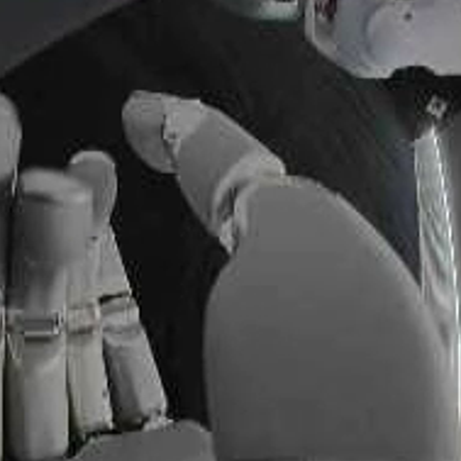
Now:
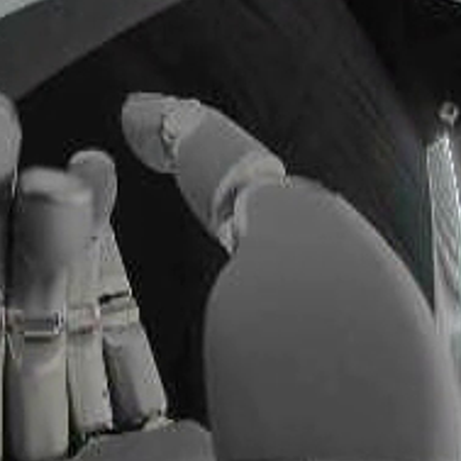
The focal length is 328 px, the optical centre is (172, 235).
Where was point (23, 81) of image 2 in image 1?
out of view
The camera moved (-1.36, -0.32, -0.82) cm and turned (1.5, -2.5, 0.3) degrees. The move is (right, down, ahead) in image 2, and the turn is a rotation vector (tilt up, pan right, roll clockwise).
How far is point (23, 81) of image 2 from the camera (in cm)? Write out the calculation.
In image 1: out of view, so can't triangulate
Depth ~ 31.3 cm
